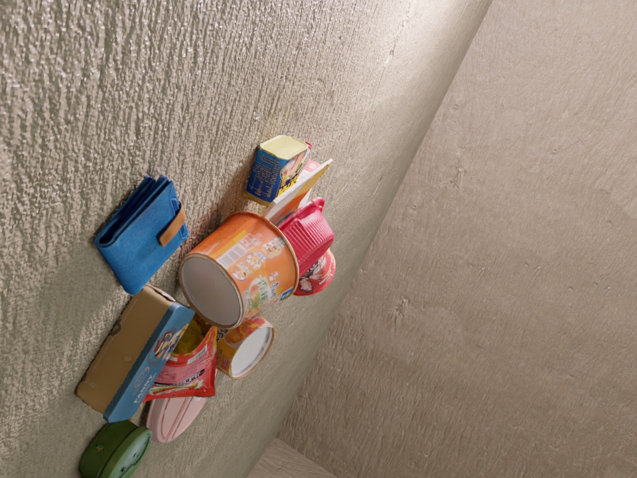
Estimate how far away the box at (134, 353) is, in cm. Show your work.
Opposite edges: (169, 294), (97, 411)
Real size ≈ 17.7 cm
Size in pixels = sqrt((169 - 97)^2 + (411 - 294)^2) = 137 px
Focal length ≈ 610 px
Depth = focal length * real size / size in pixels = 610 * 17.7 / 137 = 78.8 cm
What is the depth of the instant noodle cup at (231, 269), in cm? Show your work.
Opposite edges: (196, 313), (283, 234)
Real size ≈ 16.7 cm
Size in pixels = sqrt((283 - 196)^2 + (313 - 234)^2) = 118 px
Depth = focal length * real size / size in pixels = 610 * 16.7 / 118 = 86.3 cm
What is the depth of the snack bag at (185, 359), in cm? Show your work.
Opposite edges: (196, 315), (144, 402)
Real size ≈ 15.5 cm
Size in pixels = sqrt((196 - 144)^2 + (402 - 315)^2) = 101 px
Depth = focal length * real size / size in pixels = 610 * 15.5 / 101 = 93.6 cm
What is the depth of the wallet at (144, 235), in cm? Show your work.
Opposite edges: (175, 188), (107, 265)
Real size ≈ 11.3 cm
Size in pixels = sqrt((175 - 107)^2 + (265 - 188)^2) = 103 px
Depth = focal length * real size / size in pixels = 610 * 11.3 / 103 = 66.9 cm
